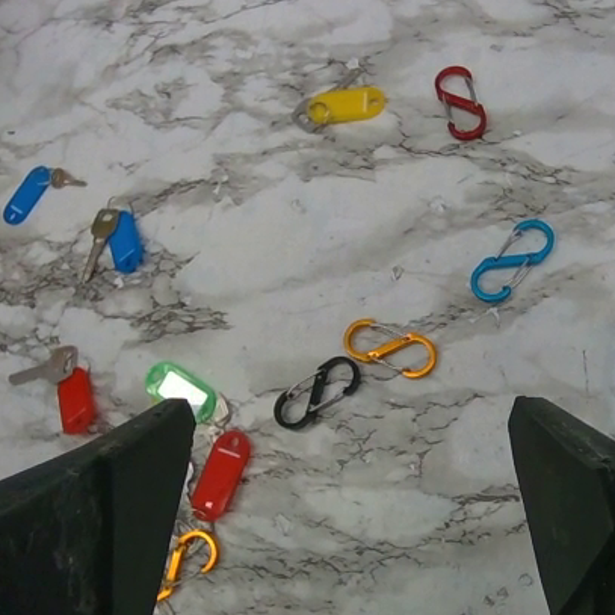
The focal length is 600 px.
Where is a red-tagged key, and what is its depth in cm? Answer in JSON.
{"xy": [228, 457], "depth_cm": 31.7}
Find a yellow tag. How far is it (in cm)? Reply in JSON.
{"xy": [349, 105], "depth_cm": 36.7}
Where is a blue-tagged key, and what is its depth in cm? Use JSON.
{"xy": [124, 241], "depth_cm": 38.2}
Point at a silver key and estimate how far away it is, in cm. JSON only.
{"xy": [58, 369], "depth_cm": 37.0}
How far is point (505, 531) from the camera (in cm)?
27.2
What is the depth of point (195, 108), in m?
0.41
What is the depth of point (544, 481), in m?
0.12
